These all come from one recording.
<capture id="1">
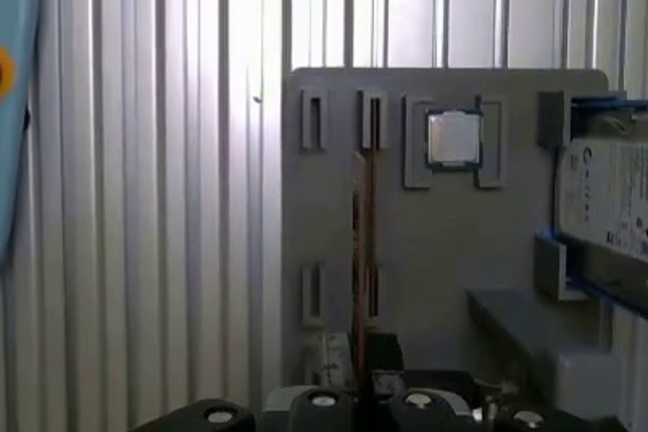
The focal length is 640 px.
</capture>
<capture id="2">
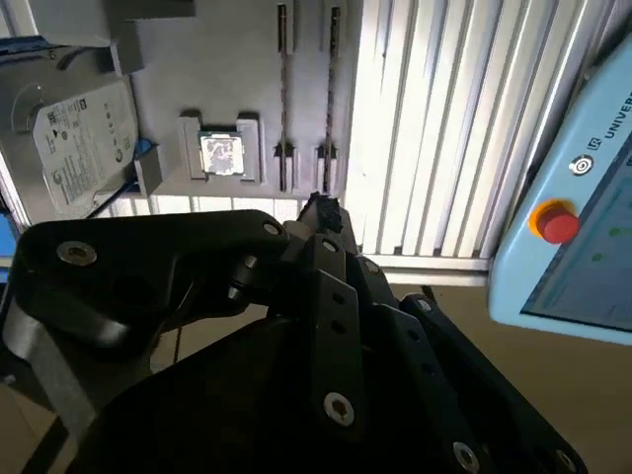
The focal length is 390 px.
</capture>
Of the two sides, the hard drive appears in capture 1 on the right.
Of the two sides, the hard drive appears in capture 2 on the left.
